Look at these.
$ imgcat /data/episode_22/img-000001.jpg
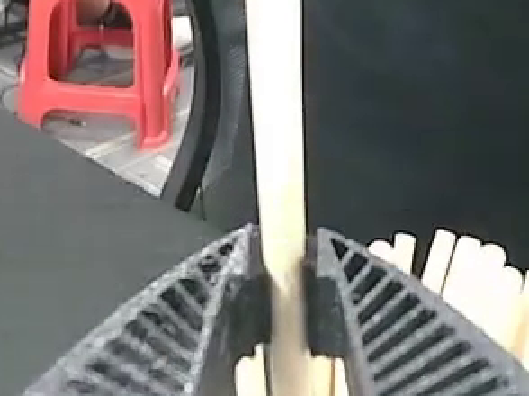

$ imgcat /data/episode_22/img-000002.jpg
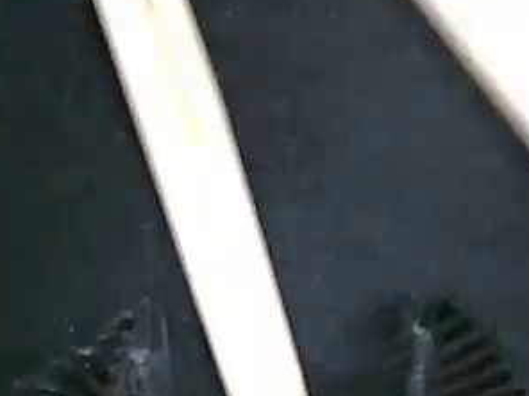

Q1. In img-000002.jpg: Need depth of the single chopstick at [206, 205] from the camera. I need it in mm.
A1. ~116 millimeters.

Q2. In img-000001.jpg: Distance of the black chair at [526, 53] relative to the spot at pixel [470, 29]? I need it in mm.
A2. ~39 millimeters.

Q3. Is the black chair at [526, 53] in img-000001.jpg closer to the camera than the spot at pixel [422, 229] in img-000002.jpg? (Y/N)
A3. N.

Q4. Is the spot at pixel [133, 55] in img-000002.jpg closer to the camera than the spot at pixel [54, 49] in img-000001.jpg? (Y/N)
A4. Y.

